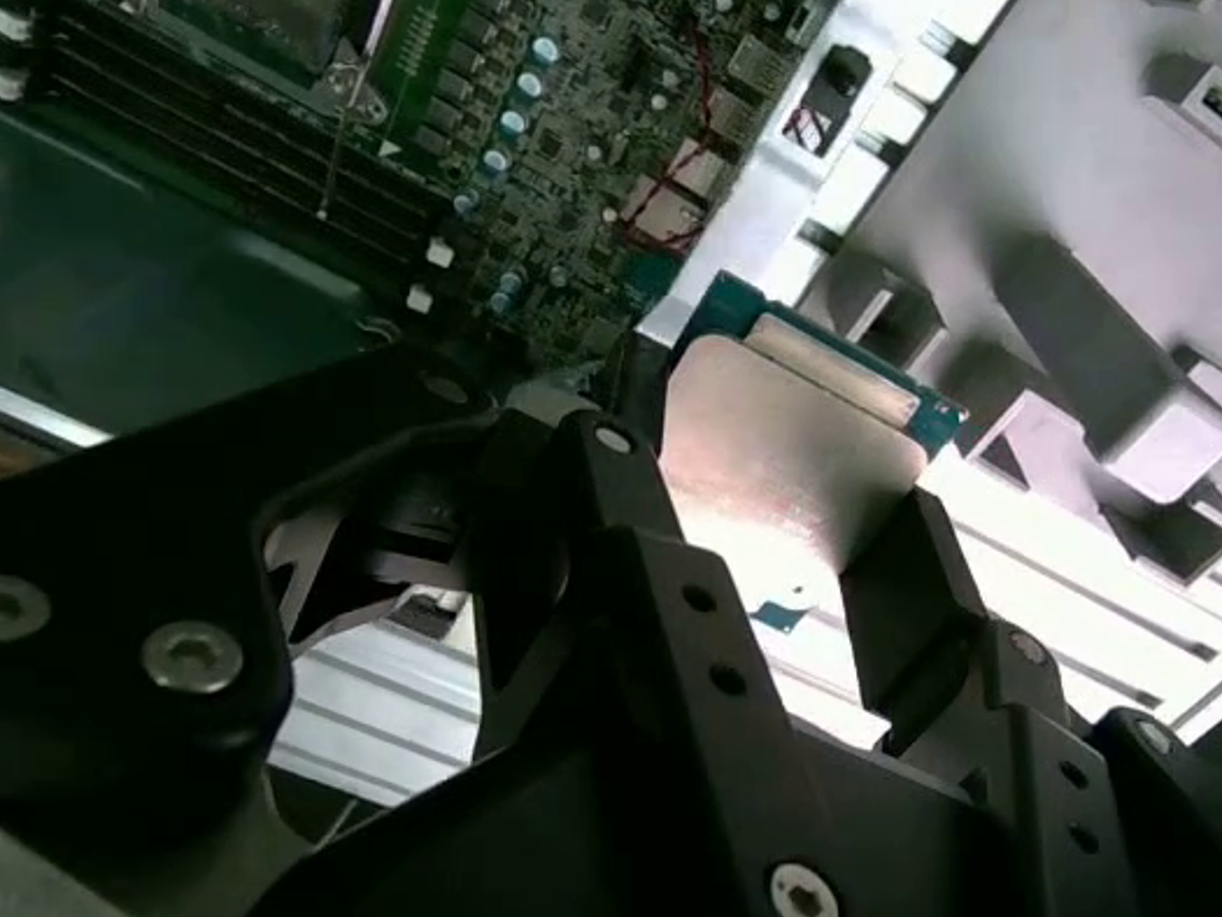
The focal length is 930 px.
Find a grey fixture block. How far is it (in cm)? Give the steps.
Pixel: (1155, 431)
Opposite edges: (1067, 402), (1144, 331)
Size in the image = √((1144 − 1067)² + (402 − 331)²) = 105 px
Real size ≈ 3.0 cm
Depth = focal length × real size ÷ size in the image = 930 × 3.0 ÷ 105 = 26.6 cm
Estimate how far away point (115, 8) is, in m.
0.30
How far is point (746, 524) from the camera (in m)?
0.15
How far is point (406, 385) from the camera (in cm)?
10.4
